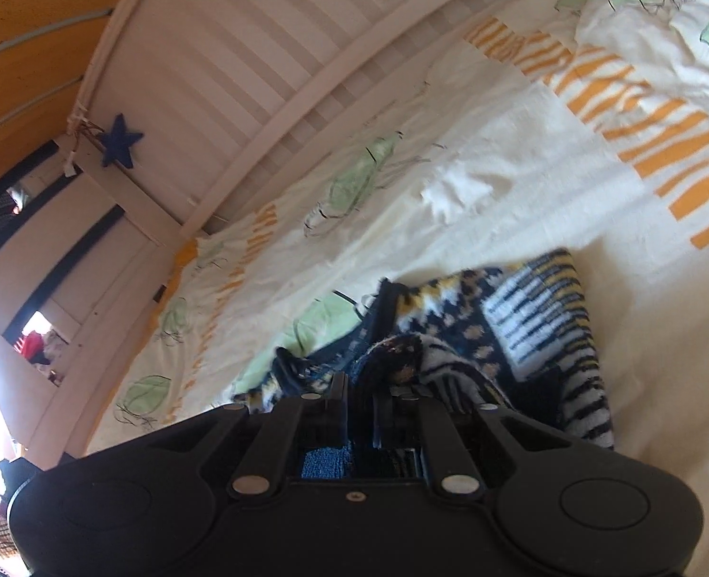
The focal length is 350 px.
closer to camera: point column 142, row 378 or point column 110, row 313?
Answer: Point column 142, row 378 is closer to the camera.
Depth reading at point column 112, row 336?
Answer: 1.010 m.
Is it the case that point column 92, row 179 lies farther from the camera than point column 565, row 516?
Answer: Yes
Report the depth difference of point column 403, row 61 with respect to point column 418, row 282.
Answer: Looks like 0.562 m.
